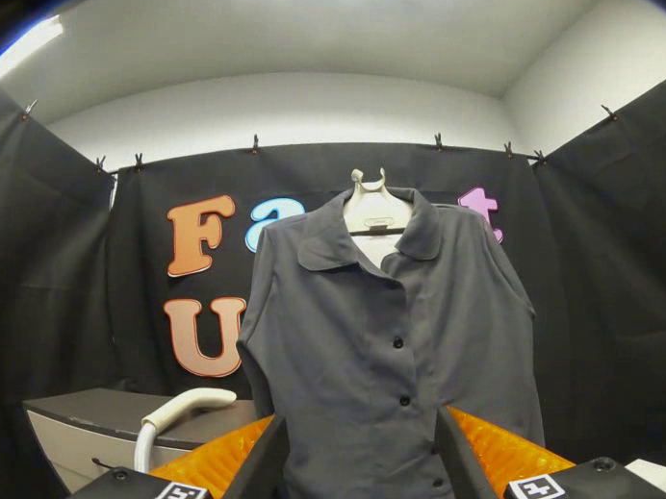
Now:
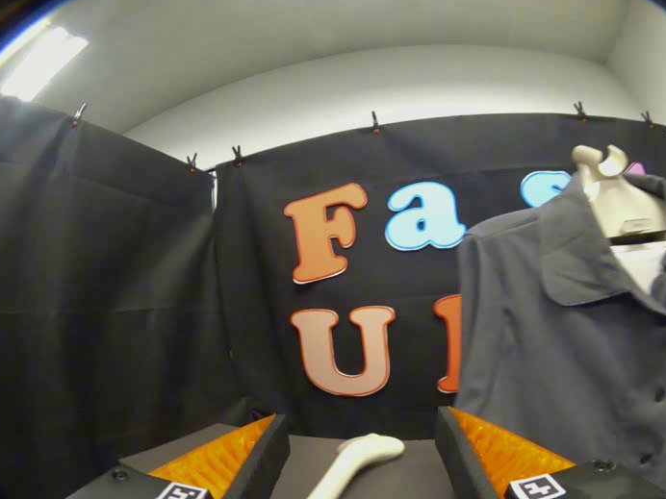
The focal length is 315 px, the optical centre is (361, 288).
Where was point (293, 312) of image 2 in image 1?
[165, 301]
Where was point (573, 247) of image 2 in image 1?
[323, 235]
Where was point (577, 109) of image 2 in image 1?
[436, 140]
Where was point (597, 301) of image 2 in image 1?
[333, 268]
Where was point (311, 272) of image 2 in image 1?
[182, 267]
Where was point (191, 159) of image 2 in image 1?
[99, 160]
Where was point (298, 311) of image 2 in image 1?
[170, 299]
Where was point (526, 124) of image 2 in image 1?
[384, 152]
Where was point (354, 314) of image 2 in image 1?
[214, 304]
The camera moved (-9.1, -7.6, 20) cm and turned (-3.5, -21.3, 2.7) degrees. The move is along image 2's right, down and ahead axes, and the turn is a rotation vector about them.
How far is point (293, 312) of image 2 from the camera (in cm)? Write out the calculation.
Match in image 1: (165, 301)
Lens distortion: too large to triangulate
Estimated depth: about 101.1 cm
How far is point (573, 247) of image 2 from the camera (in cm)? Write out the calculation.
Match in image 1: (323, 235)
Lens distortion: too large to triangulate
Estimated depth: about 24.7 cm
